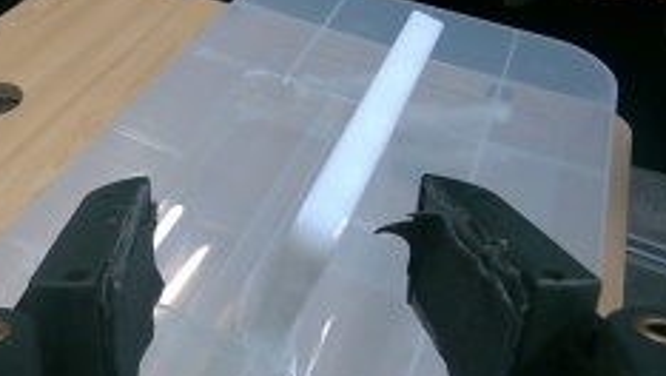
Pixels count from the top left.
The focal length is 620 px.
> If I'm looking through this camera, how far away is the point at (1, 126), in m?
Maybe 0.477 m.
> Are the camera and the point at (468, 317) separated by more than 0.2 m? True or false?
false
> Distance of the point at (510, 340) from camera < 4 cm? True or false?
false
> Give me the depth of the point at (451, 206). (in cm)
Approximately 10.5 cm.
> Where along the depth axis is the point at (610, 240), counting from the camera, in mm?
It's roughly 486 mm from the lens.
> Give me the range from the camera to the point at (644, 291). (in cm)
It's roughly 141.8 cm from the lens.
